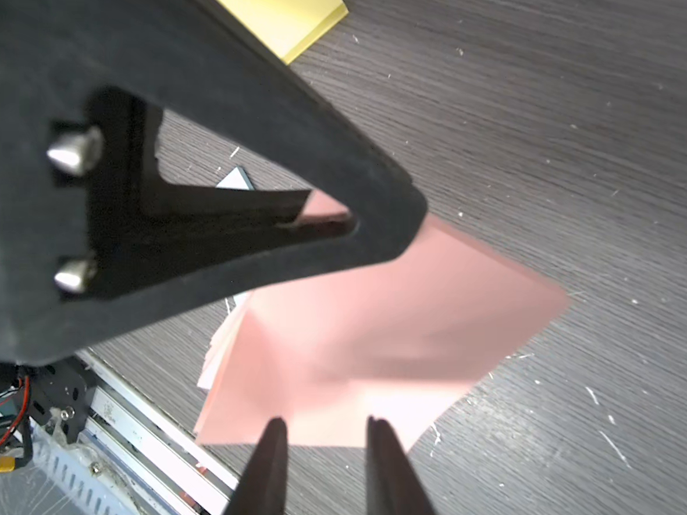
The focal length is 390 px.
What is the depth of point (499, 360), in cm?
11.6
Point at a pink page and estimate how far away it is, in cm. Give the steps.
Position in the image: (379, 340)
Edge pixels: (195, 427), (544, 278)
Size in the image = sqrt((544 - 195)^2 + (427 - 278)^2) = 379 px
Actual size: about 9.8 cm
Distance = focal length * actual size / size in the image = 390 * 9.8 / 379 = 10.1 cm
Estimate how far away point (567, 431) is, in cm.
20.6
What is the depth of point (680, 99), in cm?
18.1
